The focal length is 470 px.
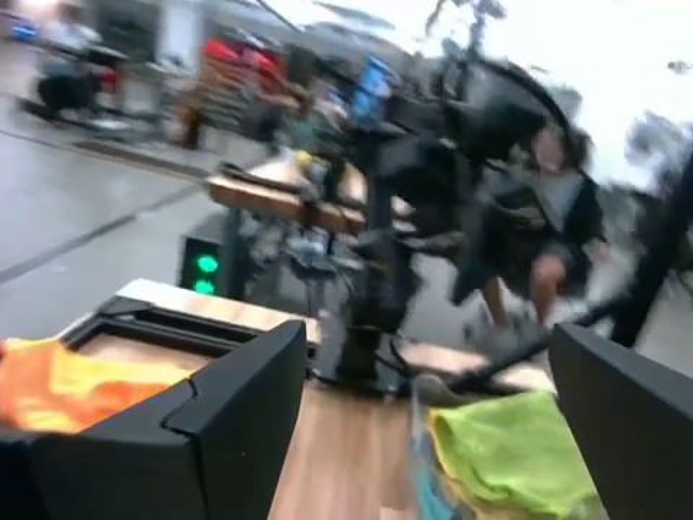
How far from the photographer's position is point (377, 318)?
0.641m

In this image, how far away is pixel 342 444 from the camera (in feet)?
1.855

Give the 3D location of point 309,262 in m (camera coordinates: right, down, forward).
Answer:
(-0.195, 0.012, 2.634)

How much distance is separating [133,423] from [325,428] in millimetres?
555

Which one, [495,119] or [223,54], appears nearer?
[495,119]

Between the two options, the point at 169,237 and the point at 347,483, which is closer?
the point at 347,483

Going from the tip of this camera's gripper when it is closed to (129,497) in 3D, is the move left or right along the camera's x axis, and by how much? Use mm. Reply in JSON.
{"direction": "left", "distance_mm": 43}

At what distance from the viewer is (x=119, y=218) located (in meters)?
3.454

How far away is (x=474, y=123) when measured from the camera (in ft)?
1.527

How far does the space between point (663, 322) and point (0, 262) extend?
4449 millimetres

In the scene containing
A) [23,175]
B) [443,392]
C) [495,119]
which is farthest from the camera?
[23,175]

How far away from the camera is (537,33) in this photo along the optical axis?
4.444m

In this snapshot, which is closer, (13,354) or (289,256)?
(13,354)

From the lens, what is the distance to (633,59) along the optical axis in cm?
424.1

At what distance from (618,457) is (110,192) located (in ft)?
14.107

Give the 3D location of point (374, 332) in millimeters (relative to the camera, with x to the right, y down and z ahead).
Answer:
(41, 103, 658)

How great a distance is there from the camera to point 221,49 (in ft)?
16.336

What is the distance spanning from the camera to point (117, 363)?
0.630 metres

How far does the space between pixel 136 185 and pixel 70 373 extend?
401.2 cm

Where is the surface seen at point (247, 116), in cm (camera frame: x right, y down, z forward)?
(-104.3, -154.2, 516.3)

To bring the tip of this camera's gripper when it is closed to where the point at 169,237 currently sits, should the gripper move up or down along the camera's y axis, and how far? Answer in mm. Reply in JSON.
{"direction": "up", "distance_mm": 171}

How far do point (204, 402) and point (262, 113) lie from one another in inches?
211.99

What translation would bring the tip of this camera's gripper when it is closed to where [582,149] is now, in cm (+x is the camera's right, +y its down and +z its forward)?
(20.3, -12.5, 31.6)

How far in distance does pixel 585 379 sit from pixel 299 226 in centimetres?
160.0

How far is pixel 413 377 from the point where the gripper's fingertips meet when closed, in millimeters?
582

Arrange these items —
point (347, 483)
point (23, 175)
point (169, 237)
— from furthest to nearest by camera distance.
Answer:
point (23, 175)
point (169, 237)
point (347, 483)

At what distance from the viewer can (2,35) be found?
16.447 feet
